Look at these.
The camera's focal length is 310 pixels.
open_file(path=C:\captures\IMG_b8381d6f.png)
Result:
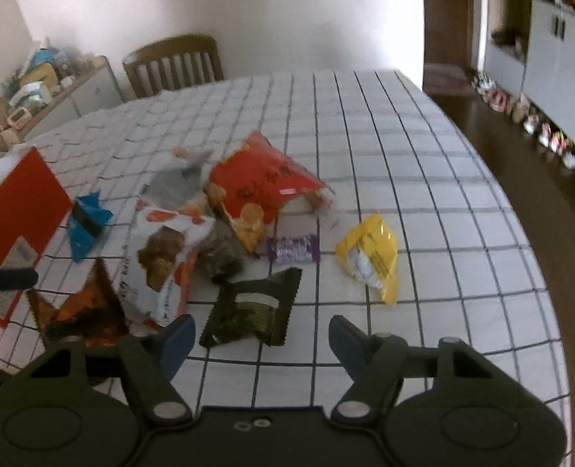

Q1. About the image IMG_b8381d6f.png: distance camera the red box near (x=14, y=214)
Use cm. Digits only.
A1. 25.7

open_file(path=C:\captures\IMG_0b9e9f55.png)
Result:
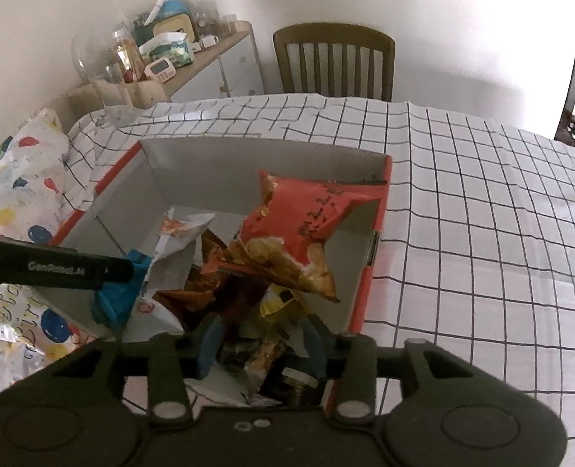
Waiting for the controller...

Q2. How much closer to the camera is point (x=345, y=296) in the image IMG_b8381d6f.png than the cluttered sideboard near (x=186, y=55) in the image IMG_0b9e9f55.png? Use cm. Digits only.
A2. 50.6

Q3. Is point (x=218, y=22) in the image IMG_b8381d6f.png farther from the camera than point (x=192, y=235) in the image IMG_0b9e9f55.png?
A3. yes

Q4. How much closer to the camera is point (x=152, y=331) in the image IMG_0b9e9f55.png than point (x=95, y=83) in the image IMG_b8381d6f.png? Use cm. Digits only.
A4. 73.5

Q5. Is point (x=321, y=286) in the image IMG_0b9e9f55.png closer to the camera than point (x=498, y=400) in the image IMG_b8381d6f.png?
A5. no

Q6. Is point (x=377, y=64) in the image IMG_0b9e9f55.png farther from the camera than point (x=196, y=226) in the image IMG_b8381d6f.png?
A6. yes

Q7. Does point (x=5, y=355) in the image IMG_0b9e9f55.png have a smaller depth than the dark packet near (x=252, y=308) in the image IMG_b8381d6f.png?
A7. no

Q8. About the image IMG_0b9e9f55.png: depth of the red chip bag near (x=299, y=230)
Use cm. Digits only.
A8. 19.4

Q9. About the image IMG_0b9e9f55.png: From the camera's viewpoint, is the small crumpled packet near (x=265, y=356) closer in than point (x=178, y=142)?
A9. yes

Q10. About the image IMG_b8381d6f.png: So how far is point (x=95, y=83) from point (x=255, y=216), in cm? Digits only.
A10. 116.5

